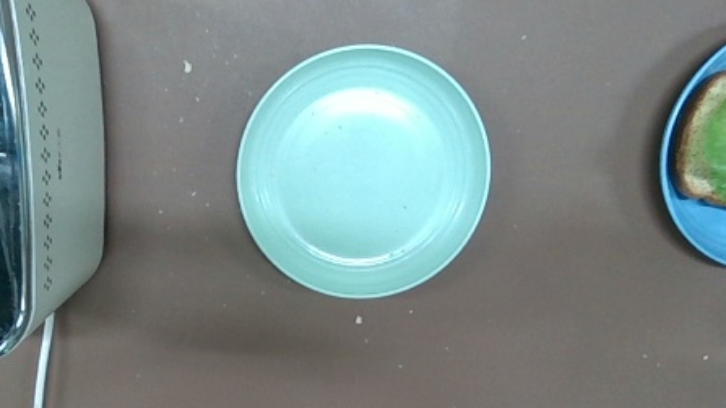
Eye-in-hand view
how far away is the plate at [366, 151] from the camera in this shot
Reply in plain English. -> Approximately 0.51 metres.
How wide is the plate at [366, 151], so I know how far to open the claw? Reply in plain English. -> My estimate is 0.20 metres.
